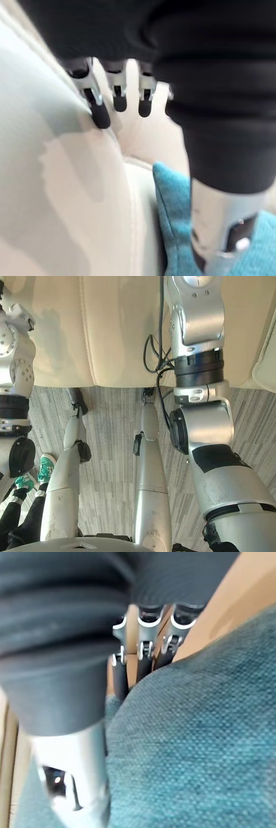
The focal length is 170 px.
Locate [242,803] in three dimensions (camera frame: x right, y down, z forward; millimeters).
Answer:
(41, 45, 71)

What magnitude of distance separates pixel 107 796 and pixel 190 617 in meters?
0.105

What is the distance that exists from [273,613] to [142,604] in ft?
0.274

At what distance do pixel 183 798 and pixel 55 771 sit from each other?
0.055 m

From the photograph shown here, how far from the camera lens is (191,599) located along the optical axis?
0.068m

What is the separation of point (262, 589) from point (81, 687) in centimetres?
18.8

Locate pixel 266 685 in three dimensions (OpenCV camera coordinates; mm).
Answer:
(57, -2, 85)

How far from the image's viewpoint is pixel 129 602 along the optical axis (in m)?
0.063

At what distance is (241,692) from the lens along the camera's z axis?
0.087m

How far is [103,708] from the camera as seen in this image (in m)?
0.065

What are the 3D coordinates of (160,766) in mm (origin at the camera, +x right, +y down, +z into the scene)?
(11, 38, 86)

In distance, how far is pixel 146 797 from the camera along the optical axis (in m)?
0.082

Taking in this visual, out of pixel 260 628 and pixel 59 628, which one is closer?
pixel 59 628

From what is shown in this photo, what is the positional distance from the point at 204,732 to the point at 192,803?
0.102 ft

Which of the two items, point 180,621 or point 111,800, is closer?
point 111,800

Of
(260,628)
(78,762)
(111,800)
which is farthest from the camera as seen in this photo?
(260,628)

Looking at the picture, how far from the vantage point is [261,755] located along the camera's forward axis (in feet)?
0.242

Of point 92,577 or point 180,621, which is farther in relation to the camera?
point 180,621

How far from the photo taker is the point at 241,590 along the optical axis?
0.587ft

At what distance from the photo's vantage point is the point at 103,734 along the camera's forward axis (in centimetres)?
6.7

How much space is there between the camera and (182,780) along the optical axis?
7.9cm

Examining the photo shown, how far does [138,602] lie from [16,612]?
4.3 cm

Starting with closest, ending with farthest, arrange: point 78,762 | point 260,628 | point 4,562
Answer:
point 4,562 → point 78,762 → point 260,628
